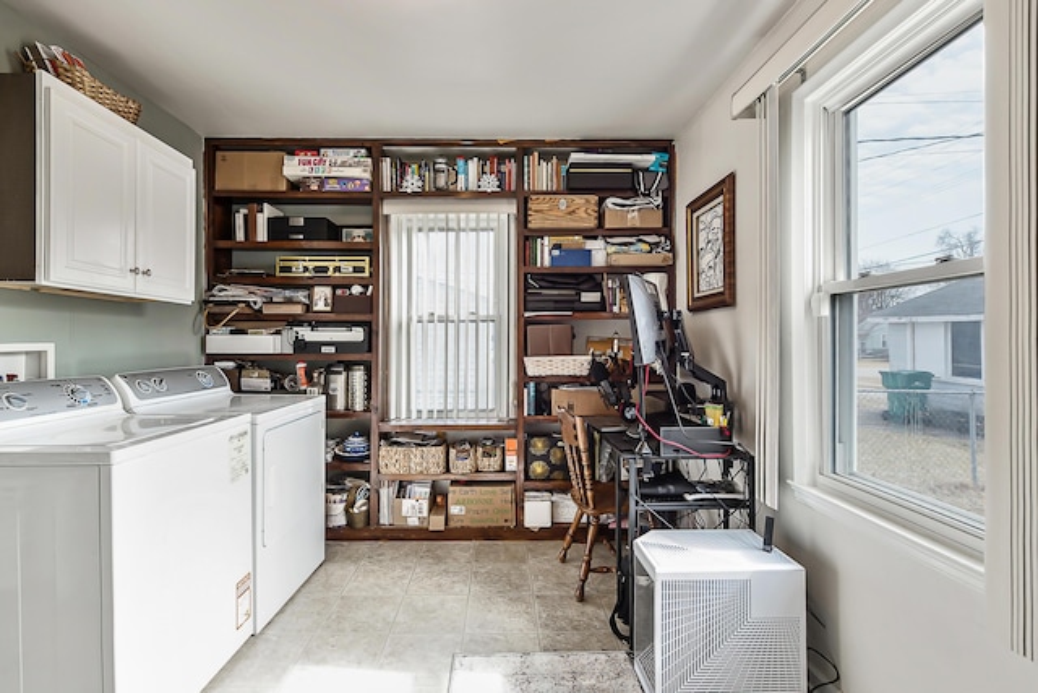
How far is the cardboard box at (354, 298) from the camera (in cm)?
339.5
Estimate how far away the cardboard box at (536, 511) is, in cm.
333.8
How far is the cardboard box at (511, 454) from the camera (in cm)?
338.3
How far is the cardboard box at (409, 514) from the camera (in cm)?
335.2
